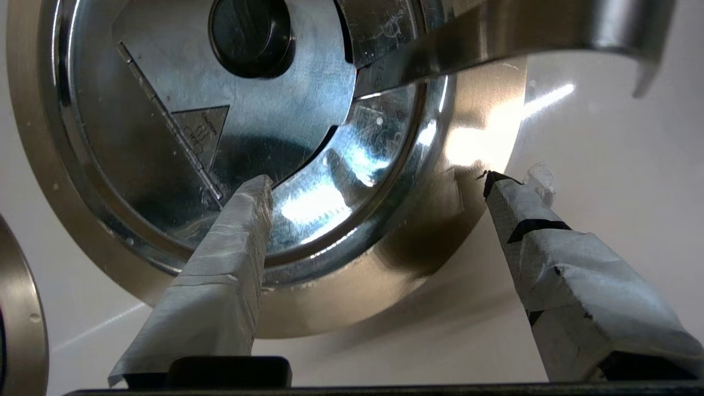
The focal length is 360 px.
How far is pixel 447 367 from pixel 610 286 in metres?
0.138

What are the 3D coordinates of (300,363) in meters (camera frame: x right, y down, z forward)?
(-0.031, 0.095, 0.204)

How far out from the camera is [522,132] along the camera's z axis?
0.163 metres

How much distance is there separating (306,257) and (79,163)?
0.154 m

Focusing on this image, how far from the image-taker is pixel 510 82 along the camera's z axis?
16.0 centimetres

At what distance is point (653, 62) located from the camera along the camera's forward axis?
5.83 inches

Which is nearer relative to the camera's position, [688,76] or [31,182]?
[688,76]

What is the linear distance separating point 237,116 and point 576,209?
0.585 ft

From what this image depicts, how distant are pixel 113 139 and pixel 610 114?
26.3 centimetres

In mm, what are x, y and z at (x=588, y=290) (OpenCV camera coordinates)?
(46, 18, 69)

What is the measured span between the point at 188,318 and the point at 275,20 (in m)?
0.156

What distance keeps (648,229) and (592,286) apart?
123 mm

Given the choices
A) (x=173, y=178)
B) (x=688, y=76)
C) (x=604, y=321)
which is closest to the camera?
(x=604, y=321)

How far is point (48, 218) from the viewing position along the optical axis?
23.2 centimetres

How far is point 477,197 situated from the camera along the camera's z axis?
0.172 meters

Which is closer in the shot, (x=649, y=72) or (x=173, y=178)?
(x=649, y=72)

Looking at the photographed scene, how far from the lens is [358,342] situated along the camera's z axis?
0.195 meters

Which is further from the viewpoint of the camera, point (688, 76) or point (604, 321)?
point (688, 76)

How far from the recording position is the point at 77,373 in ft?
0.798

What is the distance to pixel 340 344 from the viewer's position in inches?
7.76

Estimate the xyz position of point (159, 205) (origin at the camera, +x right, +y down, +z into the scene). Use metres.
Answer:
(-0.117, 0.004, 0.212)

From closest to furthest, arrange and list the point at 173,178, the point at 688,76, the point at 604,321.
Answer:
the point at 604,321 → the point at 688,76 → the point at 173,178

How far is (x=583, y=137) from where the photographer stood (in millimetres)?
157
